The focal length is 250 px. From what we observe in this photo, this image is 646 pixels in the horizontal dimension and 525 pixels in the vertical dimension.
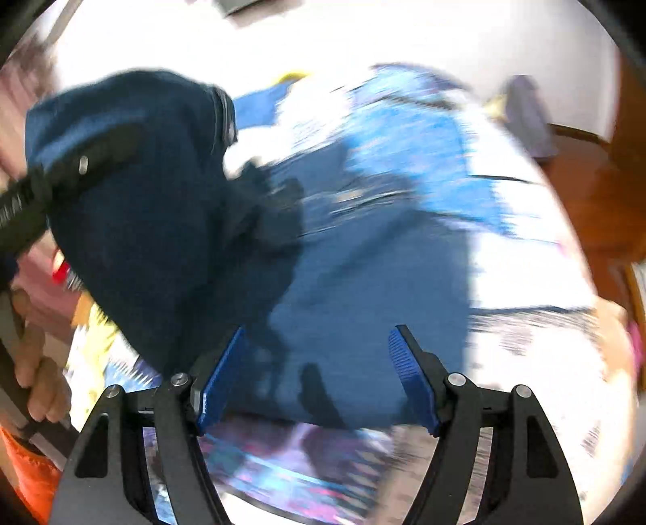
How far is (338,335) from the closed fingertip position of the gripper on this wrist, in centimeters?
7.2

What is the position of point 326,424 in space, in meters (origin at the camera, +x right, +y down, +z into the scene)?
(0.008, 0.117, 0.161)

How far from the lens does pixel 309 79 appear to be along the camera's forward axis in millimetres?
532

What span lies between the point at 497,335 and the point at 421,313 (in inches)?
3.27

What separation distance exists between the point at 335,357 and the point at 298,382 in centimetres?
3.6

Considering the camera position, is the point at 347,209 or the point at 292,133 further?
the point at 292,133

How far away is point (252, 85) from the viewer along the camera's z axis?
1057 millimetres

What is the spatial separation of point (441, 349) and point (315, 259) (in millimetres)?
135

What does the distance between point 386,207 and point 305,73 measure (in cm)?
118.9

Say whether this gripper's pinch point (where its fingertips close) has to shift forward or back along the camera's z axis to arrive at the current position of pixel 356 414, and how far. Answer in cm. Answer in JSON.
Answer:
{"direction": "forward", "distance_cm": 3.0}

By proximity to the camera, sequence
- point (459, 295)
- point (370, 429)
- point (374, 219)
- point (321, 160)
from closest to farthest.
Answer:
point (370, 429)
point (459, 295)
point (374, 219)
point (321, 160)

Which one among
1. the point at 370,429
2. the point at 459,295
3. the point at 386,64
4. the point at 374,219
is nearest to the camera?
the point at 370,429

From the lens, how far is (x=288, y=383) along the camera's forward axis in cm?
18.5

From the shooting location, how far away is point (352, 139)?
1.176ft

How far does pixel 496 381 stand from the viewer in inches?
6.13

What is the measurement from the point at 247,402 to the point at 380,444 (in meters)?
0.113

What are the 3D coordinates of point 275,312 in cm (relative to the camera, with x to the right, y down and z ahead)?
(-3.6, 4.0, 22.1)

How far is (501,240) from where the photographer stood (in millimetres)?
232

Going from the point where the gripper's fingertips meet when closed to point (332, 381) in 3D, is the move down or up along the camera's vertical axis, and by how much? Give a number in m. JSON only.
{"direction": "down", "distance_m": 0.051}

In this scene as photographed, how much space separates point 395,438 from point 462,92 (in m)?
0.655

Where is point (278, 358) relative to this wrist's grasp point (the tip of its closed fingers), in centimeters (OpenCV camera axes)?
(-3.2, 4.1, 7.1)

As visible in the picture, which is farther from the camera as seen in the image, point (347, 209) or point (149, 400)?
point (347, 209)

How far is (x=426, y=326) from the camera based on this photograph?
0.177 meters

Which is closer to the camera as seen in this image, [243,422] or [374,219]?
[243,422]

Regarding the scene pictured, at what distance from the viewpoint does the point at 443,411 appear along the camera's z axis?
0.200 feet

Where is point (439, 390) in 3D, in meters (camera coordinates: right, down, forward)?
(0.041, 0.041, 0.068)

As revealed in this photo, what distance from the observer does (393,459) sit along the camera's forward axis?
0.140 m
